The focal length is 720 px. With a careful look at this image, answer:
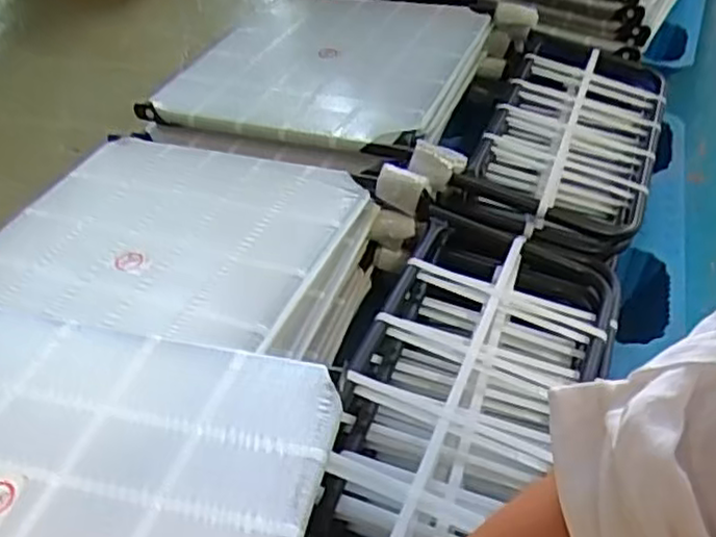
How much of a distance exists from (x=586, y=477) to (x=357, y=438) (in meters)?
0.482

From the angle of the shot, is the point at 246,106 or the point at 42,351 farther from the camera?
the point at 246,106

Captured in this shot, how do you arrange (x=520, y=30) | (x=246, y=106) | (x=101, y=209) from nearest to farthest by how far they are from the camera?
(x=101, y=209) → (x=246, y=106) → (x=520, y=30)

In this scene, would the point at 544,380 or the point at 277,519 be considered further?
the point at 544,380

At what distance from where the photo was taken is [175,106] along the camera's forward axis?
49.99 inches

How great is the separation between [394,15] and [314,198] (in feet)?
1.895

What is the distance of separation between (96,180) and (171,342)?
0.435 meters

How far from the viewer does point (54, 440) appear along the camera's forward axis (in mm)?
662

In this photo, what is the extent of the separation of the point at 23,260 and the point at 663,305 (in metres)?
0.976

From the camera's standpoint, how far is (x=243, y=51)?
1.356 meters

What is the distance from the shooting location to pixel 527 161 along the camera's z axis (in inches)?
47.48

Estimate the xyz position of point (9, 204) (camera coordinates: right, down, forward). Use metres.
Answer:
(-0.838, -0.153, 1.774)

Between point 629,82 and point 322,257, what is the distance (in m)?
0.760

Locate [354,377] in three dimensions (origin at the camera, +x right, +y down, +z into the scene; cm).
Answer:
(-0.4, 12.0, 78.9)

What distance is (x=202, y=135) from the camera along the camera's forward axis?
3.917 feet

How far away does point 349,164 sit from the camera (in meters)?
1.081

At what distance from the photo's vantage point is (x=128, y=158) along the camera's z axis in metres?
1.135

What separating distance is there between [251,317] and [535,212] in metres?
0.450

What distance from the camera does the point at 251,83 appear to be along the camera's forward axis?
4.209 feet

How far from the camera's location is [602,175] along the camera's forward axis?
115.3 cm

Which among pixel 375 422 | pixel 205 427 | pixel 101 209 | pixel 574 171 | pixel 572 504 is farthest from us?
pixel 574 171

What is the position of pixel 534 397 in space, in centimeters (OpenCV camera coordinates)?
(21.3, 15.5, 85.5)
